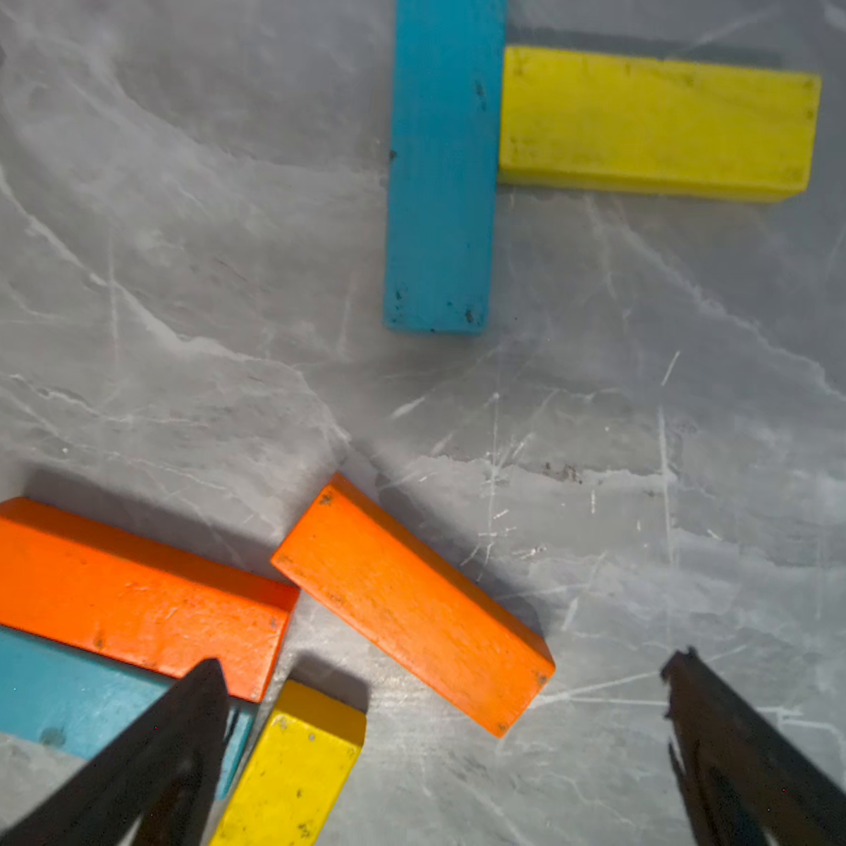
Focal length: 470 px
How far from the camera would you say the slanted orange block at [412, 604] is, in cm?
14.5 centimetres.
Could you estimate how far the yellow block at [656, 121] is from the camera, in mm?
132 millimetres.
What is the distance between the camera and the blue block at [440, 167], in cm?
12.9 centimetres.
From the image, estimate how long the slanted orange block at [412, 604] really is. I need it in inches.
3.5 inches.
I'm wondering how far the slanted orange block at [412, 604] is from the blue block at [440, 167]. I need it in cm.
11.8 centimetres.
